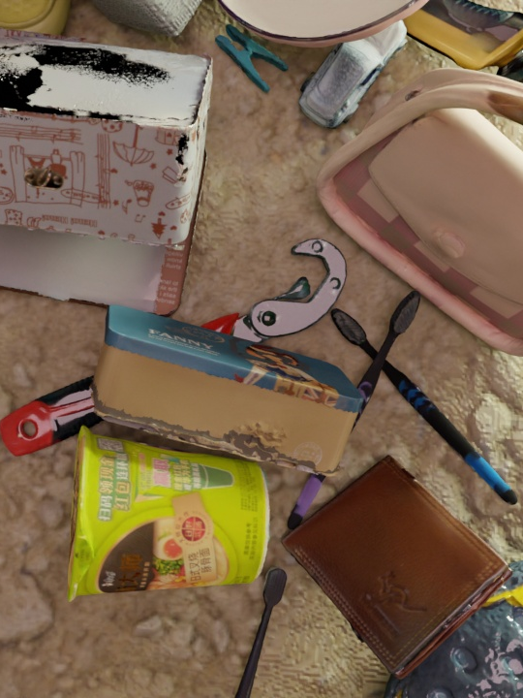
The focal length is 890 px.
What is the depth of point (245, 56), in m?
0.64
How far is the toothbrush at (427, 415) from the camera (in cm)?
62.9
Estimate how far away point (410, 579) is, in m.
0.57
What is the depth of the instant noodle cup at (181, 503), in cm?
58.3
